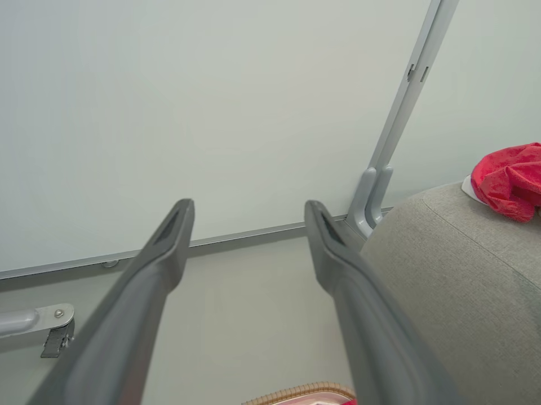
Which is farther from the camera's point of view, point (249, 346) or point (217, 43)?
point (249, 346)

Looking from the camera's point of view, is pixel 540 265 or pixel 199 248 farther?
pixel 199 248

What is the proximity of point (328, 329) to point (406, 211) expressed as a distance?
0.305 metres

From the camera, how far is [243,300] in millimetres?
631

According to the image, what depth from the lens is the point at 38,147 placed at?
385mm

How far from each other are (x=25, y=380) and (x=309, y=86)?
2.431 feet

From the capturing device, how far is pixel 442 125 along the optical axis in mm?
797

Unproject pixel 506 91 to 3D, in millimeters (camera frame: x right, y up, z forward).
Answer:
(696, 329, 836)

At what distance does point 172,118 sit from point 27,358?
1.656 ft

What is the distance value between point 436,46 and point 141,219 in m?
0.754

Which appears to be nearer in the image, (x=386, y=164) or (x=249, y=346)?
(x=249, y=346)

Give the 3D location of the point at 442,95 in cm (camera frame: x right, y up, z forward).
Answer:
(44.1, 27.6, 72.9)

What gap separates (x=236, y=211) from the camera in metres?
0.651

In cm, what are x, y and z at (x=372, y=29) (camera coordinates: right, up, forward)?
(19.8, 33.8, 53.5)

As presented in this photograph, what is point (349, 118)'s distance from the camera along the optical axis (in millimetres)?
640

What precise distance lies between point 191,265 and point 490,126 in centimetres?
100.6

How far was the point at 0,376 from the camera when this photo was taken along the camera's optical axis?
0.407 metres

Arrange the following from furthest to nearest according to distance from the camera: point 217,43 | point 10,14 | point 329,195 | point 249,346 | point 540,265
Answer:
point 329,195, point 249,346, point 217,43, point 540,265, point 10,14

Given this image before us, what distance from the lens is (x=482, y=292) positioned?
37.8 cm

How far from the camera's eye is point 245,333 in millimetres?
566

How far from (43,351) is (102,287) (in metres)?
0.179

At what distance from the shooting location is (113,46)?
359 millimetres

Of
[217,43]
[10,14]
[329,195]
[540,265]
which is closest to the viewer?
[10,14]
